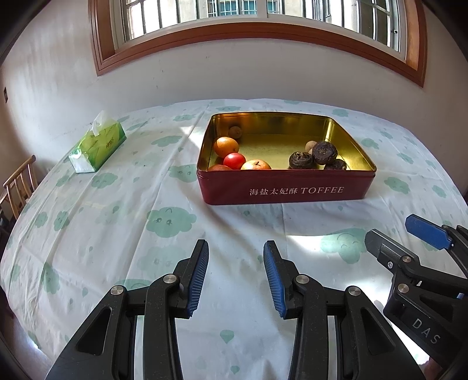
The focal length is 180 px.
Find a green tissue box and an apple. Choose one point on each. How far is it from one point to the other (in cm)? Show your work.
Green tissue box: at (106, 135), depth ≈ 31.9 cm
Apple: at (254, 164), depth ≈ 22.2 cm
Difference in the image plane ≈ 33.7 cm
Depth difference = 31.9 - 22.2 = 9.7 cm
Straight-line distance = √(difference in the image plane² + depth difference²) = √(33.7² + 9.7²) = 35.1 cm
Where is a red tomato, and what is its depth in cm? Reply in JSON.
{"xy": [234, 160], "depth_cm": 24.3}
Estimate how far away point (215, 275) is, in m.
0.162
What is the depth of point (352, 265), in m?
0.155
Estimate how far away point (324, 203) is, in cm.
21.6
